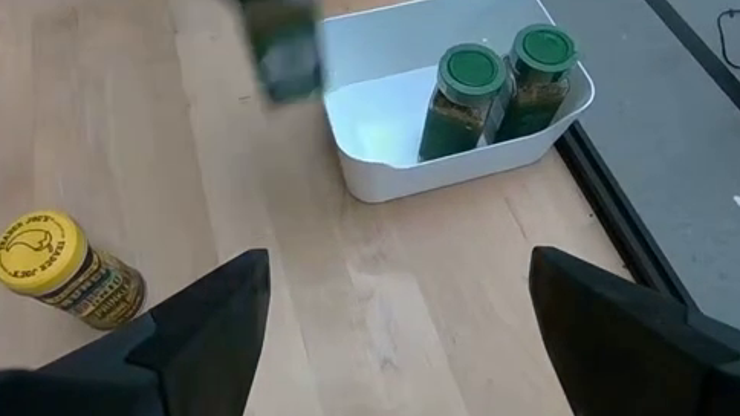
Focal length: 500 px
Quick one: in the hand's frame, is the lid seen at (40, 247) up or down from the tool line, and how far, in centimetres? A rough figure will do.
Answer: Go 7cm down.
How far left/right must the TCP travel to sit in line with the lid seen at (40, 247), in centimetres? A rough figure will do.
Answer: Something like 19cm to the left.
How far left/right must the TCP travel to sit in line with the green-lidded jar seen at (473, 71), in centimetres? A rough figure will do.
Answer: Something like 7cm to the right.
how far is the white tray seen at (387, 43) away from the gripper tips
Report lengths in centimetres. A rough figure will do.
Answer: It's 35cm.
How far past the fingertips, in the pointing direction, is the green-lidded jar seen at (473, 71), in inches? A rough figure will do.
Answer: 10in or so.
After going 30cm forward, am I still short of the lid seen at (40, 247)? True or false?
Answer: false
